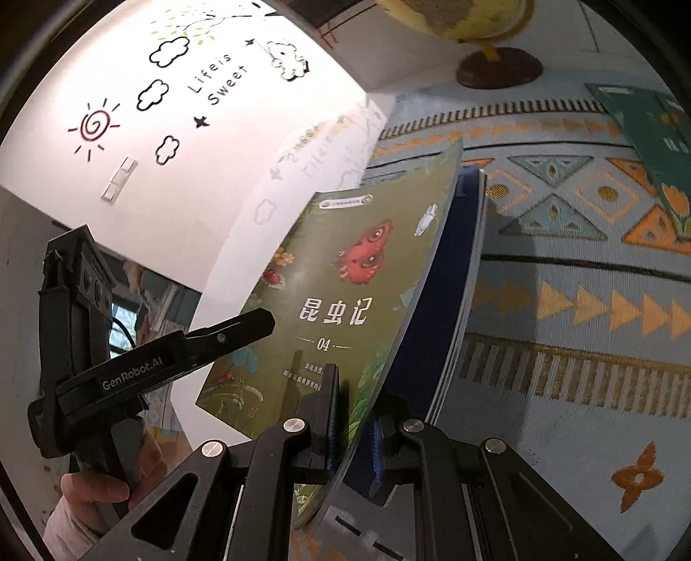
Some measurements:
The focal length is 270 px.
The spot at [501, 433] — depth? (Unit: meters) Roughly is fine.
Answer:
About 0.13m
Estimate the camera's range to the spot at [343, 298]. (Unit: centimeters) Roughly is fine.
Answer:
About 16cm
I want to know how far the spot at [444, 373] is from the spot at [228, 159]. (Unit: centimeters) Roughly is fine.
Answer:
About 160cm
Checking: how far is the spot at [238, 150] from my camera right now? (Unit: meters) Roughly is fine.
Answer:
About 1.28m
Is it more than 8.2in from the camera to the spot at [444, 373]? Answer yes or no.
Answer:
No
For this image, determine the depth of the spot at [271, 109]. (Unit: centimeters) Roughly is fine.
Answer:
About 136cm
